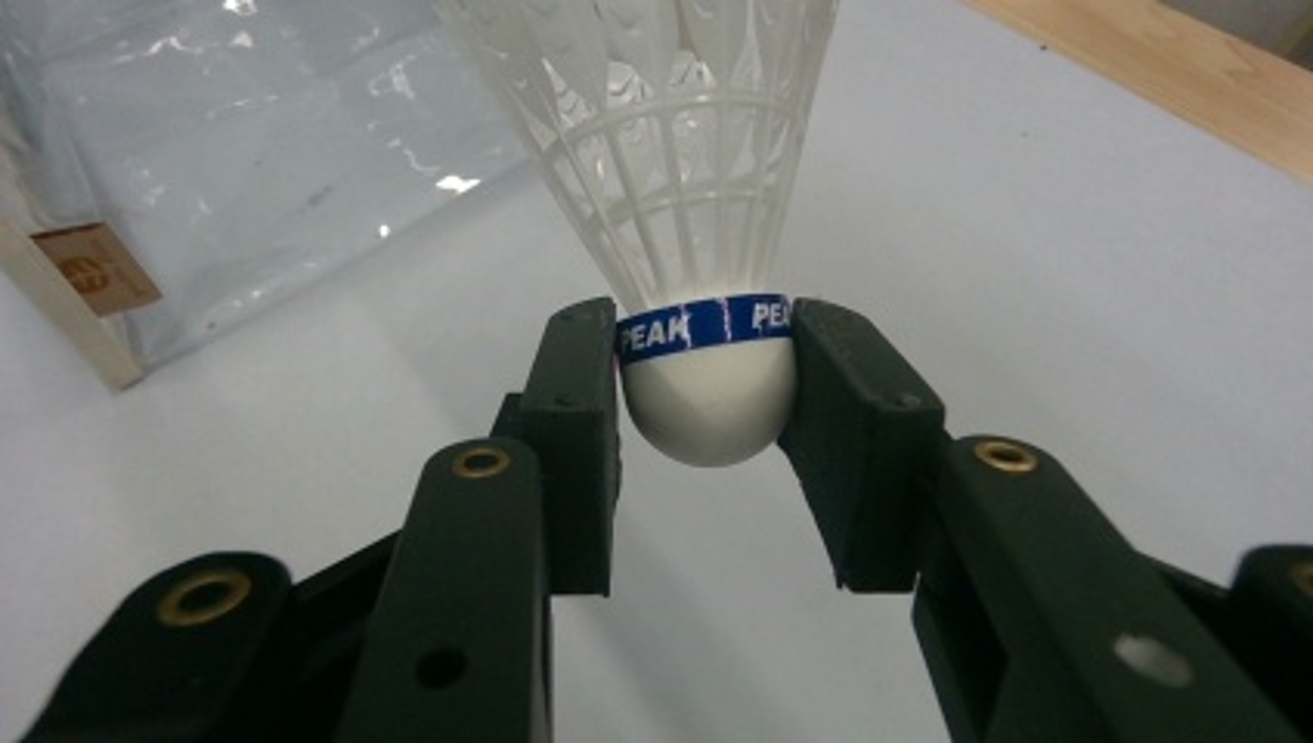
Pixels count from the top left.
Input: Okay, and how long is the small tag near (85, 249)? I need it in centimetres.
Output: Roughly 3 centimetres.
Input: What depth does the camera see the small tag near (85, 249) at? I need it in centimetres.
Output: Looks like 19 centimetres.
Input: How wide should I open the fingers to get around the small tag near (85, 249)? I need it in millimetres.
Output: It's about 18 millimetres across.
